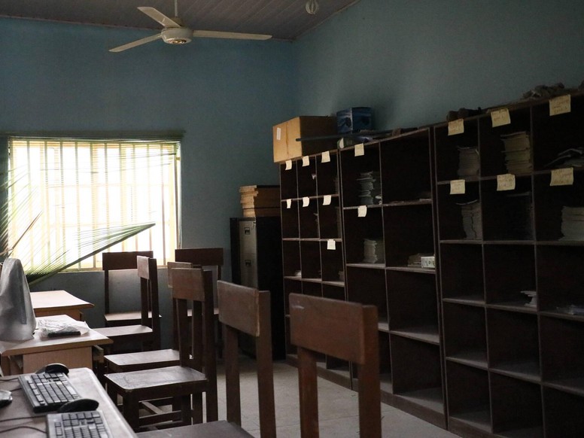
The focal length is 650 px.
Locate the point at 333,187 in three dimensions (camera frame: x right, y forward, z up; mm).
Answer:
(336, 5265, 258)

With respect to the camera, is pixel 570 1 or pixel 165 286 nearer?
pixel 570 1

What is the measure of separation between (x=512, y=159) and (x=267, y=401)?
2079 mm

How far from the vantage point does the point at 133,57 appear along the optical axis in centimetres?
610

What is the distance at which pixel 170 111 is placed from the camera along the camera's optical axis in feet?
20.5

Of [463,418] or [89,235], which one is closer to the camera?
[463,418]

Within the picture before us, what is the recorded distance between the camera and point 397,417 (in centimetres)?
404

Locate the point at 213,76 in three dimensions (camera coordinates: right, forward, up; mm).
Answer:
(-777, 6429, 1408)

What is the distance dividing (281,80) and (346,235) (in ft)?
8.25

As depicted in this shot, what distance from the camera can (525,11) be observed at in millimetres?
3818

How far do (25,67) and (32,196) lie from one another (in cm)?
115

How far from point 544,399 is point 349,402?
1.63 m

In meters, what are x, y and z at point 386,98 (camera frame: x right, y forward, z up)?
(0.75, 5.17, 0.95)

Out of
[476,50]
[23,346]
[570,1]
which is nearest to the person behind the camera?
[23,346]

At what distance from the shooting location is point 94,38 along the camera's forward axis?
19.6 feet

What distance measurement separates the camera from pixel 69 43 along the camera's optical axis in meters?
5.89

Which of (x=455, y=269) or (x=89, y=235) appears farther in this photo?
(x=89, y=235)

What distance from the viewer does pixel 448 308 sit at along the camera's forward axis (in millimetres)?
3757

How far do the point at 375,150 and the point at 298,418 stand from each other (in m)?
1.94

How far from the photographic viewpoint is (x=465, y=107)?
4330mm

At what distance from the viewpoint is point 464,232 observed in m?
3.84

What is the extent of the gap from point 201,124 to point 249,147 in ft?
1.76

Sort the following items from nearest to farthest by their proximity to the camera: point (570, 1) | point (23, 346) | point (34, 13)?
point (23, 346) → point (570, 1) → point (34, 13)
